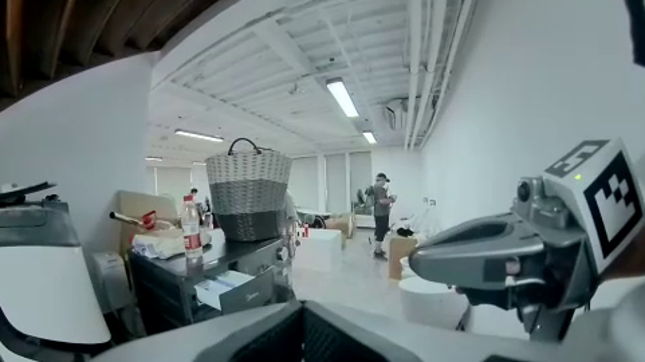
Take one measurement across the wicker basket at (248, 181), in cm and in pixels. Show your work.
True size ≈ 35.4 cm
Edges: (211, 189), (284, 189)
Apparent size = 284 − 211 = 73 px
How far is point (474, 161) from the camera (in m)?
1.479
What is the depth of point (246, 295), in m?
0.516
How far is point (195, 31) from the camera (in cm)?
125.0
